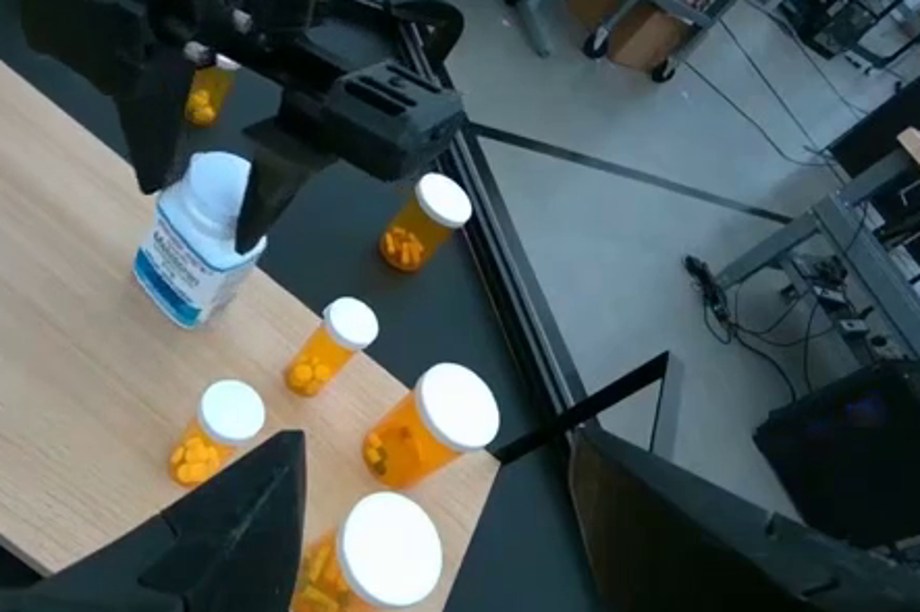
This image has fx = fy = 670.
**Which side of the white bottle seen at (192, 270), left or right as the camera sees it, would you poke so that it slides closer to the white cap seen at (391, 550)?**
left

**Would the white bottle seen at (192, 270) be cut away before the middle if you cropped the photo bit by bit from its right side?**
no

